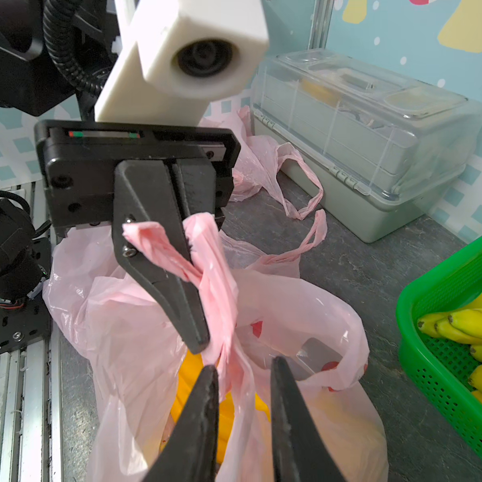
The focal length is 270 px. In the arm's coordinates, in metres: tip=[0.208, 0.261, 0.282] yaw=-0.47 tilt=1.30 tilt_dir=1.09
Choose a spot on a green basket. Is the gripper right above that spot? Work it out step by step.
Green basket: pixel (438, 362)
Where the gripper would land: below the picture
Offset right in the picture ≈ 0.207 m
Offset up in the picture ≈ 0.088 m
Picture right, in the arm's axes = (cos(yaw), sin(yaw)) = (cos(-0.47), sin(-0.47)) = (0.892, -0.453)
Picture up, in the arm's axes = (-sin(yaw), cos(yaw)) = (0.453, 0.892)
Move = offset right · picture right + offset up · picture up = 0.207 · (0.892, -0.453) + 0.088 · (0.453, 0.892) = (0.225, -0.015) m
New position = tip + move = (0.208, 0.261) + (0.225, -0.015) = (0.433, 0.246) m
Length of the move = √(0.225² + (-0.015)²) = 0.225 m
Lined up (within 0.02 m)? 0.225 ≥ 0.02, so no
